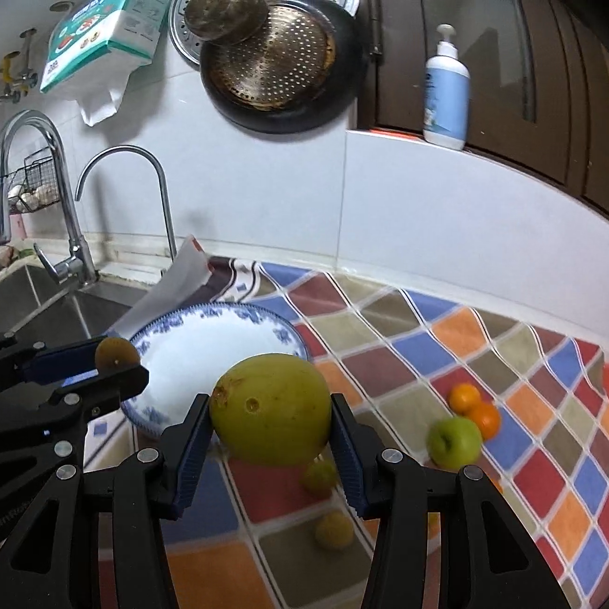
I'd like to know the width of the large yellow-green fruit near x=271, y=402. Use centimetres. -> 4.6 cm
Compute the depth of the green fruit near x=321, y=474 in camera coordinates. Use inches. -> 7.6 in
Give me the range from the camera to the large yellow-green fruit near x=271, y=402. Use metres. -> 0.099 m
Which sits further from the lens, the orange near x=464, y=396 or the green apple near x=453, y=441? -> the orange
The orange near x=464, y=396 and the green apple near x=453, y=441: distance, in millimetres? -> 73 mm
